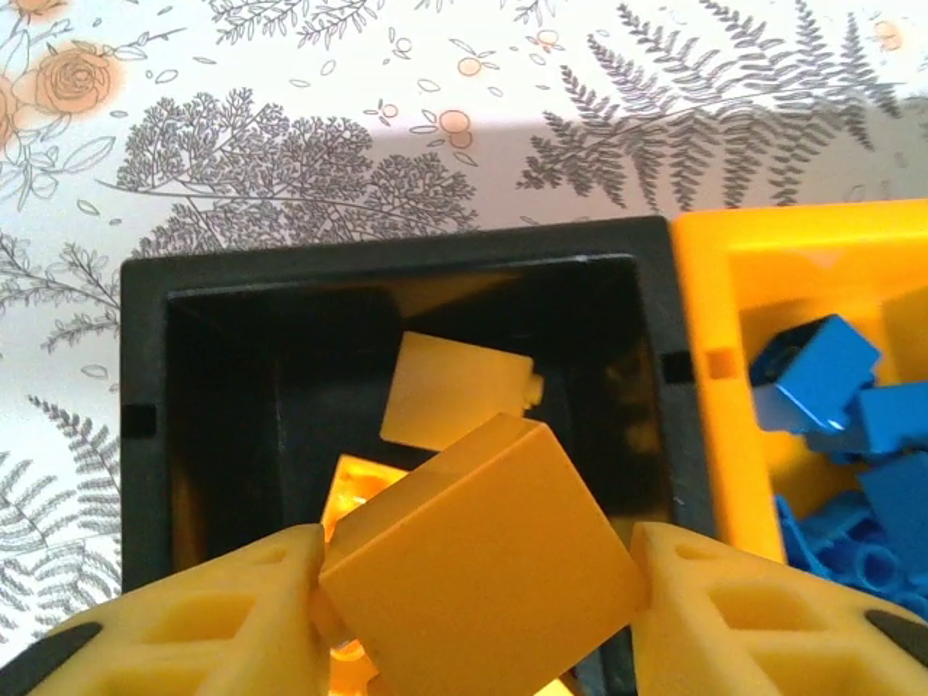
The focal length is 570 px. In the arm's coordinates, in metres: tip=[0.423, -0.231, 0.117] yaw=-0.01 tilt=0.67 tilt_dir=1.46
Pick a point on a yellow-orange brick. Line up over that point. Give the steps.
Yellow-orange brick: pixel (479, 557)
Spot straight below the gripper: (479, 555)
Error right in the picture ≈ -0.001 m
Error up in the picture ≈ 0.002 m
Picture right, in the arm's axes = (cos(yaw), sin(yaw)) = (cos(-0.01), sin(-0.01)) = (1.000, -0.010)
Picture up, in the arm's axes = (-sin(yaw), cos(yaw)) = (0.010, 1.000)
Move = error right × picture right + error up × picture up = -0.001 × (1.000, -0.010) + 0.002 × (0.010, 1.000) = (-0.001, 0.002) m
New position = tip + move = (0.423, -0.231) + (-0.001, 0.002) = (0.422, -0.229) m
Length of the move = √((-0.001)² + 0.002²) = 0.002 m
Lined up already (within 0.02 m)? 0.002 < 0.02, so yes
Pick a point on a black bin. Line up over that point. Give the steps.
Black bin: pixel (147, 350)
Spot straight below the gripper: (479, 555)
Error right in the picture ≈ -0.066 m
Error up in the picture ≈ 0.039 m
Picture right, in the arm's axes = (cos(yaw), sin(yaw)) = (cos(-0.01), sin(-0.01)) = (1.000, -0.010)
Picture up, in the arm's axes = (-sin(yaw), cos(yaw)) = (0.010, 1.000)
Move = error right × picture right + error up × picture up = -0.066 × (1.000, -0.010) + 0.039 × (0.010, 1.000) = (-0.066, 0.040) m
New position = tip + move = (0.423, -0.231) + (-0.066, 0.040) = (0.357, -0.191) m
Length of the move = √((-0.066)² + 0.040²) = 0.077 m
Lined up already (within 0.02 m)? 0.077 ≥ 0.02, so no
